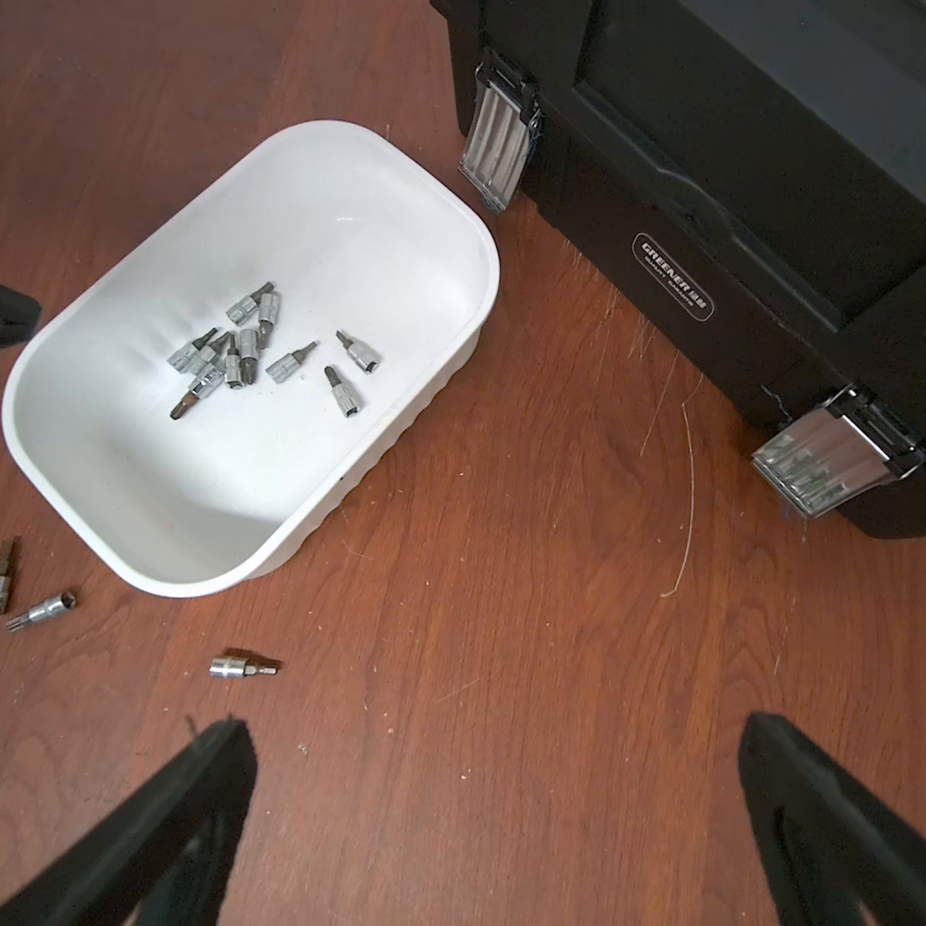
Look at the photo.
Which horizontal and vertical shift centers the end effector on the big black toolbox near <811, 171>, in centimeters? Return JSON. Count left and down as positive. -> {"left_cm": -11.6, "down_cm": -9.0}
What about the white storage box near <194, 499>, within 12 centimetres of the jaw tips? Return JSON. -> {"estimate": false}
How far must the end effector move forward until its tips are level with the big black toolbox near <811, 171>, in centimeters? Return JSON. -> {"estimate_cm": 16.0}
